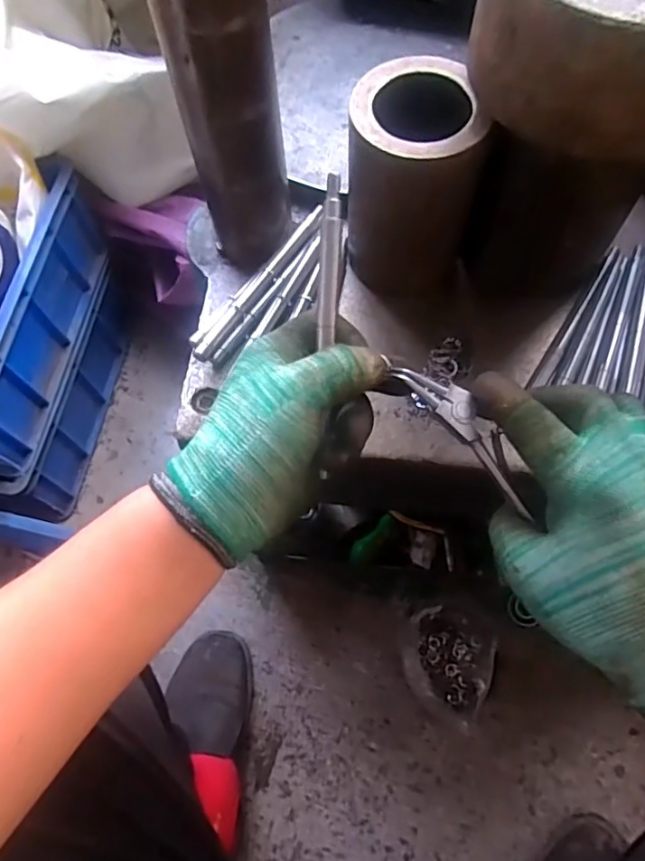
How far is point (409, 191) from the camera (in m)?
0.365
